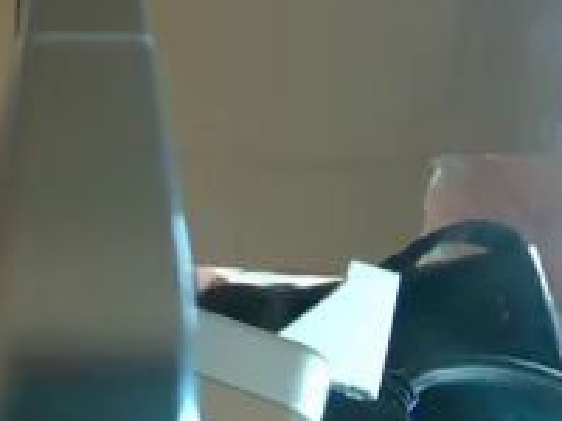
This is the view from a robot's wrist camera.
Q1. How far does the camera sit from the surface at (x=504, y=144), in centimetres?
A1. 113.2 centimetres

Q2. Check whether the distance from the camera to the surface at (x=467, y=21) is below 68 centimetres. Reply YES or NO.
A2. NO

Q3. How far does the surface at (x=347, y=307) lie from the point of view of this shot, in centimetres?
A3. 18.3 centimetres

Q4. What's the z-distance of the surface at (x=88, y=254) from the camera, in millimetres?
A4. 65 millimetres

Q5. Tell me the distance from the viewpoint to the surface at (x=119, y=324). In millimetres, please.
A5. 61 millimetres

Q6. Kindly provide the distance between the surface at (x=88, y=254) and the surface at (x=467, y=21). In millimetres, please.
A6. 1026 millimetres

